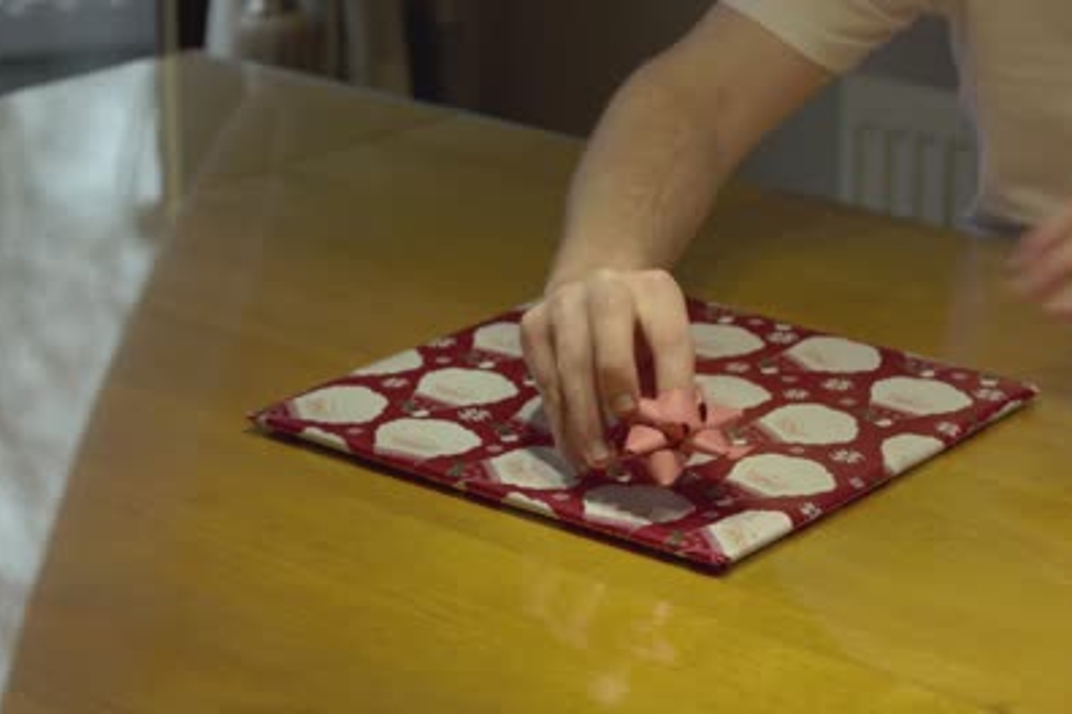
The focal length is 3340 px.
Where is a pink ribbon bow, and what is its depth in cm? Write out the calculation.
Pixel: (680, 434)
Edges: (626, 442), (740, 415)
Span in pixels = sqrt((740 - 626)^2 + (442 - 415)^2) = 117 px
Actual span: about 6.5 cm
Distance = focal length * actual span / span in pixels = 3340 * 6.5 / 117 = 185.6 cm
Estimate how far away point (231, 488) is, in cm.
190.9
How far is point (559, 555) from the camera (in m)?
1.815
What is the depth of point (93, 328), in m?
2.161
